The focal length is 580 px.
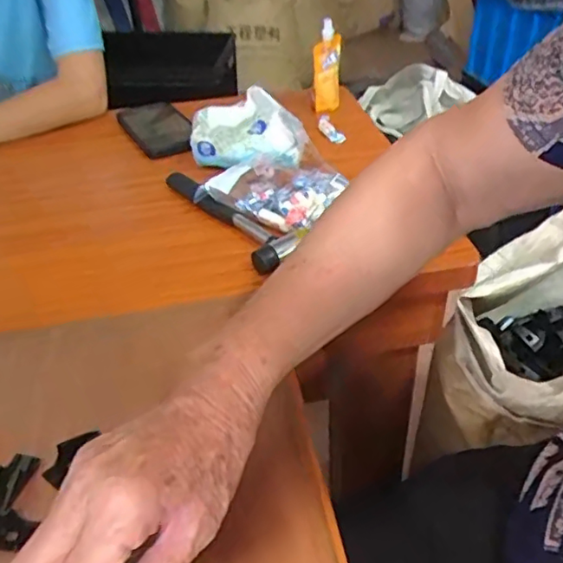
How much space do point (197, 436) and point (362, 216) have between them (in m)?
0.164

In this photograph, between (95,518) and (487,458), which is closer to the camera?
(95,518)

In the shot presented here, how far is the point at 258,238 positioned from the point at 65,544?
369 millimetres

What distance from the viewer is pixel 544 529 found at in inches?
14.22

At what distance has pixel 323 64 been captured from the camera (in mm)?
819

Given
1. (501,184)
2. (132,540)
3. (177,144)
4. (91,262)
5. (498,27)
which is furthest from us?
(498,27)

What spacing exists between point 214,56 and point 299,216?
162.9 cm

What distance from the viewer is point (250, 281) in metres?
0.515

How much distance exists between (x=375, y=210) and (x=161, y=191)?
36.3 cm

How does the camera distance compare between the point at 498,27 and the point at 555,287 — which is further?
the point at 498,27

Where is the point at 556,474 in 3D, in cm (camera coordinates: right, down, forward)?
(18.5, 12.9, 38.7)

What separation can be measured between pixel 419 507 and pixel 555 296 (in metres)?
0.454

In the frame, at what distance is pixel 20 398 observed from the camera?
426 mm

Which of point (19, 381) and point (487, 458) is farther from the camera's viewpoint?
point (487, 458)

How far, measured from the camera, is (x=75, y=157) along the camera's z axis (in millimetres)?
723

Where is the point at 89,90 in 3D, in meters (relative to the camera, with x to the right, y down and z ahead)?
(-0.292, -0.290, 0.876)

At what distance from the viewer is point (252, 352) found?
0.305 m

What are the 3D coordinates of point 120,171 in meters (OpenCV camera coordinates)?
(-0.192, -0.132, 0.689)

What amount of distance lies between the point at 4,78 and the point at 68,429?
73.7cm

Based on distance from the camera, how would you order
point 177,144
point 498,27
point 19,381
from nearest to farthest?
1. point 19,381
2. point 177,144
3. point 498,27

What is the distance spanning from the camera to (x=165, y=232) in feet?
1.934

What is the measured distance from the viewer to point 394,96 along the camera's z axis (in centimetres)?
164.1

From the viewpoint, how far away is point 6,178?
0.656 meters
